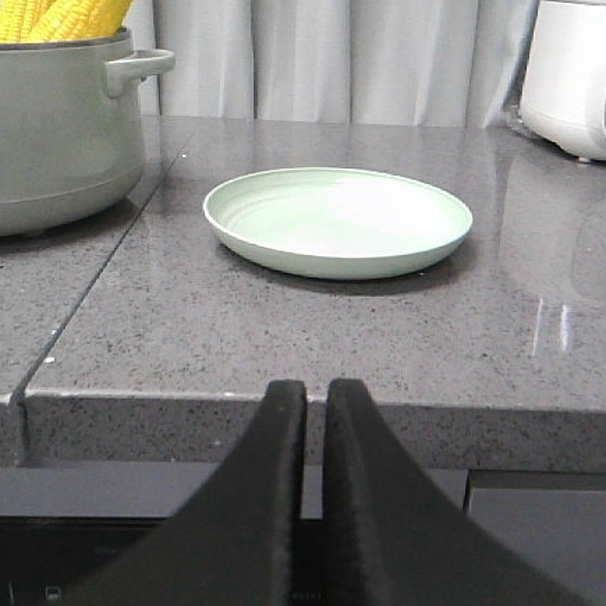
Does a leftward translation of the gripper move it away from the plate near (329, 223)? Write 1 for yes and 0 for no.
1
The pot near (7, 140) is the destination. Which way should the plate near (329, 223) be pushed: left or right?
Left.
